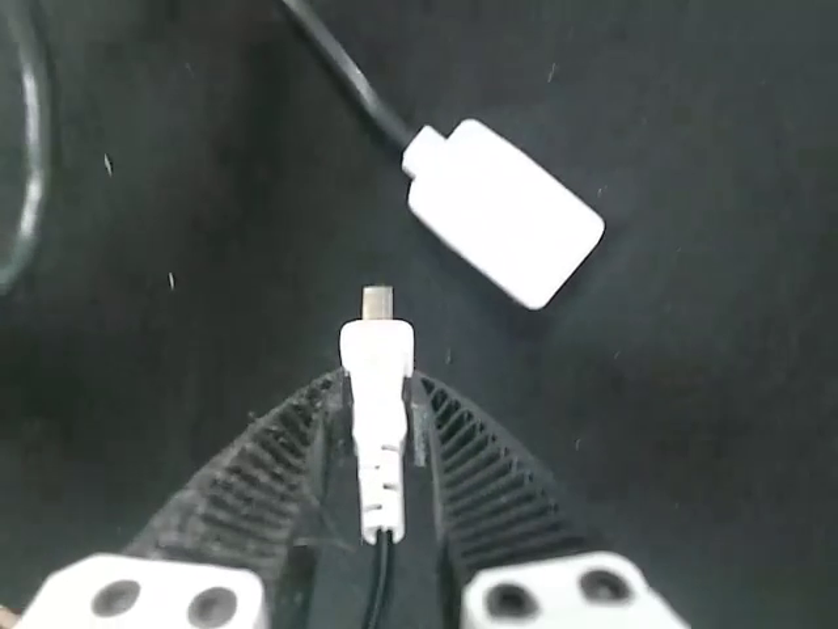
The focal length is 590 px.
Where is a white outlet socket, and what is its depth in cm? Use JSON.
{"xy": [504, 228], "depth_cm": 15.8}
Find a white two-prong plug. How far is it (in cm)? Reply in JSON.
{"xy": [379, 346], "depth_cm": 12.6}
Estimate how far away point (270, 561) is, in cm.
8.1
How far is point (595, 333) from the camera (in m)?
0.180
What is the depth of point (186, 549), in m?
0.082
